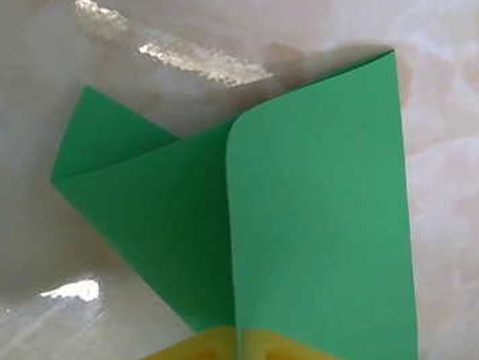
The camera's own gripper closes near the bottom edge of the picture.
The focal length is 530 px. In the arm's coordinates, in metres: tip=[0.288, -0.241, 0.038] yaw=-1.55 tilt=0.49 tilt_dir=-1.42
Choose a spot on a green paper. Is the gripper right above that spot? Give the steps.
Green paper: pixel (318, 217)
Spot straight below the gripper: (193, 287)
Gap right in the image ≈ 0.030 m
Gap up in the image ≈ 0.009 m
Image right, in the arm's axes = (cos(yaw), sin(yaw)) = (cos(-1.55), sin(-1.55)) = (0.021, -1.000)
Image up, in the arm's axes = (-sin(yaw), cos(yaw)) = (1.000, 0.021)
Move = gap right × image right + gap up × image up = 0.030 × (0.021, -1.000) + 0.009 × (1.000, 0.021) = (0.010, -0.030) m
Target = tip + move = (0.288, -0.241) + (0.010, -0.030) = (0.298, -0.271) m
Length of the move = √(0.010² + (-0.030)²) = 0.032 m
Lined up (within 0.02 m)? 0.032 ≥ 0.02, so no
